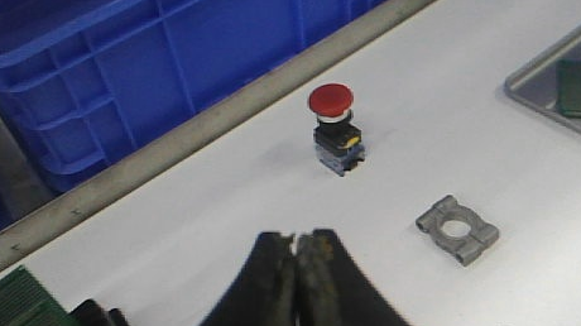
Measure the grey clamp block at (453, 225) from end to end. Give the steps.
True size: about 5.3 cm
Edge pixels: (430, 208), (484, 249)
Apparent size = sqrt((484 - 430)^2 + (249 - 208)^2) = 68 px
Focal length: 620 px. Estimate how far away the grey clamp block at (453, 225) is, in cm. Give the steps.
Distance = focal length * true size / apparent size = 620 * 5.3 / 68 = 48.3 cm
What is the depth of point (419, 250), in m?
0.480
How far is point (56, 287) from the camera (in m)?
0.514
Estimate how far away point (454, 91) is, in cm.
60.8
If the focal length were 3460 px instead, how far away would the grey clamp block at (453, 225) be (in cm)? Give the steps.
Distance = focal length * true size / apparent size = 3460 * 5.3 / 68 = 269.7 cm
